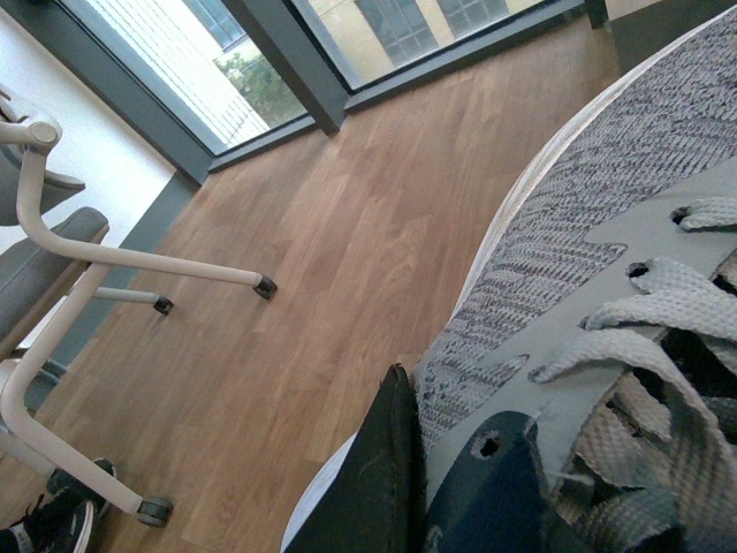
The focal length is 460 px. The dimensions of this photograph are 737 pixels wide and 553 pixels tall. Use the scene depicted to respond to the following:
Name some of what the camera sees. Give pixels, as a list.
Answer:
- black shoe [46, 524]

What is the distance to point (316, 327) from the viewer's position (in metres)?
0.943

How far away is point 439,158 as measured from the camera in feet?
3.457

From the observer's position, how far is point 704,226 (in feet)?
0.249

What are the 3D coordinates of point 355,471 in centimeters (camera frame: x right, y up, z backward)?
(-0.2, -2.8, -6.9)

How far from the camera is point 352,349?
2.751ft

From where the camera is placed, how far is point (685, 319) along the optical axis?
68 millimetres

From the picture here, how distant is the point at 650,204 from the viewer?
8.8 cm

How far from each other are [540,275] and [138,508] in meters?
0.965

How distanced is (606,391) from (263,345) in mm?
992

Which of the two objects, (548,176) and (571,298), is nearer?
(571,298)

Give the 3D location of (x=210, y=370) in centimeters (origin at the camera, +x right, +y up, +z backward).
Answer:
(-37.1, -20.4, -107.5)

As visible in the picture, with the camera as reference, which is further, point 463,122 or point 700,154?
point 463,122

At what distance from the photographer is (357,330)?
2.843ft

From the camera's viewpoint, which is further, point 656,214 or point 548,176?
point 548,176

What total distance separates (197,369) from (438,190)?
2.310 feet

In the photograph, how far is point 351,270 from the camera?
0.989m

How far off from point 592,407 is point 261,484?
791mm
